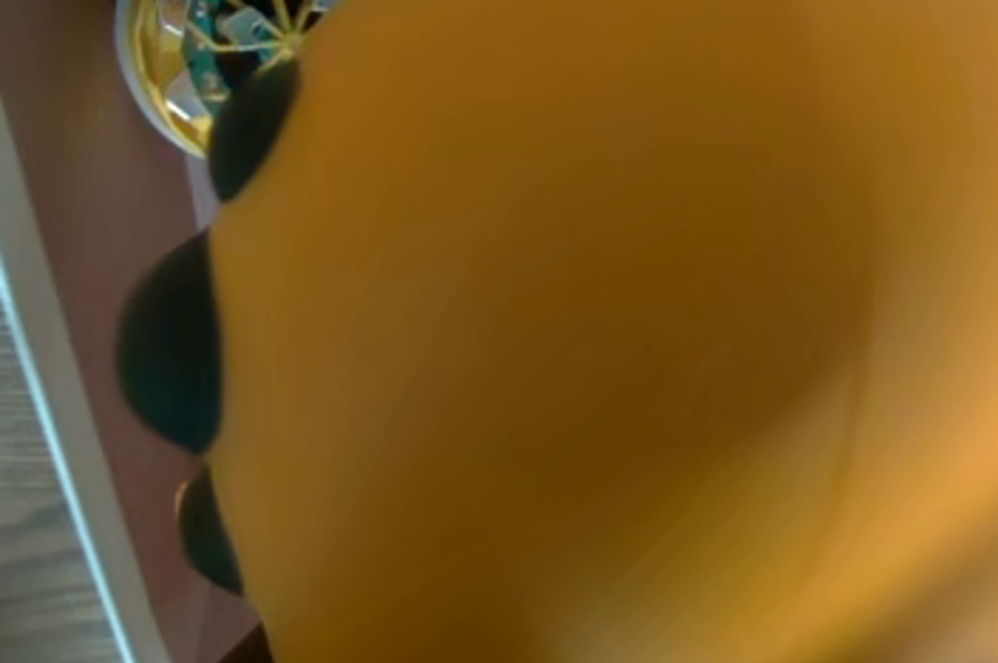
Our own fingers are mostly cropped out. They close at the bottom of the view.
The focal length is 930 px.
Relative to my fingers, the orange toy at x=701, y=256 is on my right.
